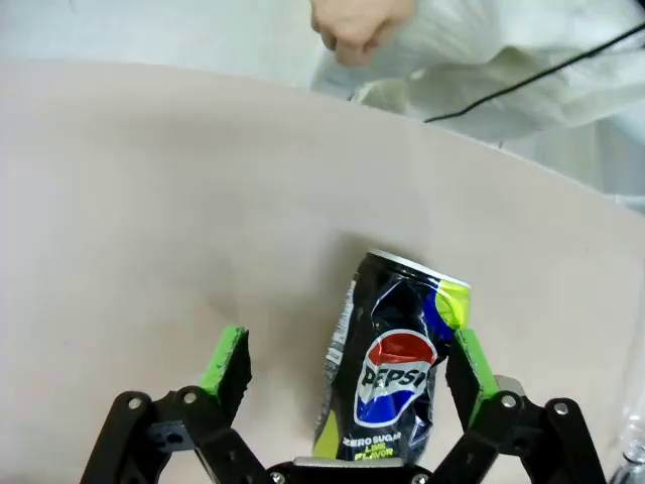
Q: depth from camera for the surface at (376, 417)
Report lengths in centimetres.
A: That's 12.8 cm.
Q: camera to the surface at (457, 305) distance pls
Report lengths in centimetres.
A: It's 13.4 cm away.
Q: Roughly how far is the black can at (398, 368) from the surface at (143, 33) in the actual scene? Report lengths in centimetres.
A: Approximately 107.6 cm.
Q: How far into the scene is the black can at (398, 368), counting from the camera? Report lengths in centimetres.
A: Its depth is about 12.9 cm.
